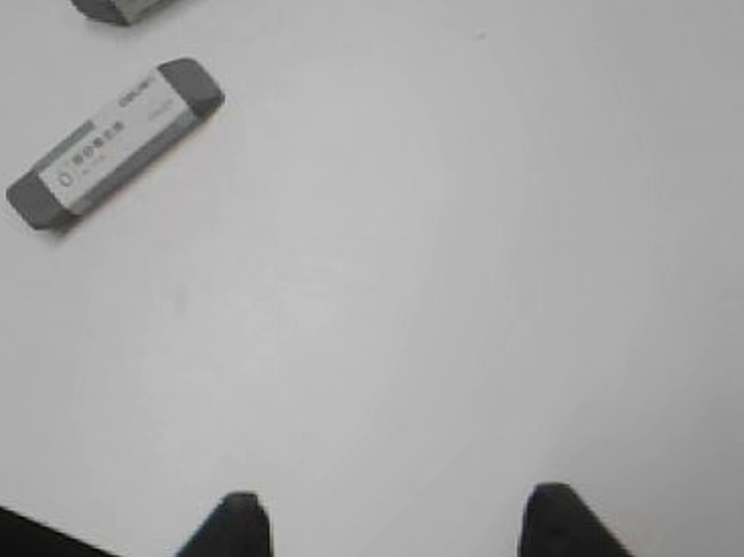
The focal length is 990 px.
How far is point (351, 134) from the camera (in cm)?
27.6
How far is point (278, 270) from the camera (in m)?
0.272
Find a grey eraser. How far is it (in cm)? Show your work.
Location: (112, 146)
Endpoints: (22, 218), (206, 71)
Apparent span = √((206 − 22)² + (218 − 71)²) = 236 px
Real span ≈ 6.4 cm
Depth = focal length × real span / apparent span = 990 × 6.4 / 236 = 26.8 cm
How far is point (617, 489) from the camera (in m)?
0.261
